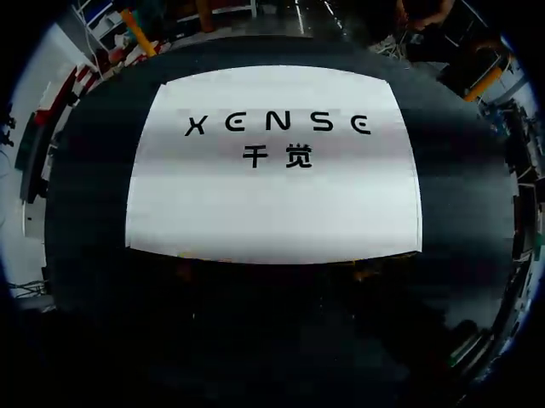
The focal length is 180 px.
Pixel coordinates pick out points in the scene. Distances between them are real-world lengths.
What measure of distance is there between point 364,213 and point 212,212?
3.04 inches

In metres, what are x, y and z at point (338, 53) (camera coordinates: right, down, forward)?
(0.082, -0.187, 0.161)

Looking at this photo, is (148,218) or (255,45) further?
(255,45)

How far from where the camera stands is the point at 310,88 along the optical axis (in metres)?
0.097

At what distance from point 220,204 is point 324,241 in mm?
54

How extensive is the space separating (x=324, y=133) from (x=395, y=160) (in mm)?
47

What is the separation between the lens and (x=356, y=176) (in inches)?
3.45

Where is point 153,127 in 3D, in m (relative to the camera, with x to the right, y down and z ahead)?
(-0.082, -0.049, 0.096)

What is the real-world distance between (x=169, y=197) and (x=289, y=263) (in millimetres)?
72

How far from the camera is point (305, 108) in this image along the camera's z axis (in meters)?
0.095

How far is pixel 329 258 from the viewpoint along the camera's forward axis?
80mm

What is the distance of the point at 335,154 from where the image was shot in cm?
9.0

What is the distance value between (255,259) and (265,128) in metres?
0.068

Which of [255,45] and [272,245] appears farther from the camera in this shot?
[255,45]

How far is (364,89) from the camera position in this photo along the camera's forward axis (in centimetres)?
9.8

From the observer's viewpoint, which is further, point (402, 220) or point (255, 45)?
point (255, 45)

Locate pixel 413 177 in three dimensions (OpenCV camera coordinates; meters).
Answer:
(0.087, -0.014, 0.087)

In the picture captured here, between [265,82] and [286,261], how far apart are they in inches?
4.21

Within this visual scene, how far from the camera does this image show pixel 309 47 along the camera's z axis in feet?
0.533

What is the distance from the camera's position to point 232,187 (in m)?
0.087

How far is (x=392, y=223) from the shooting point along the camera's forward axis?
0.272 feet
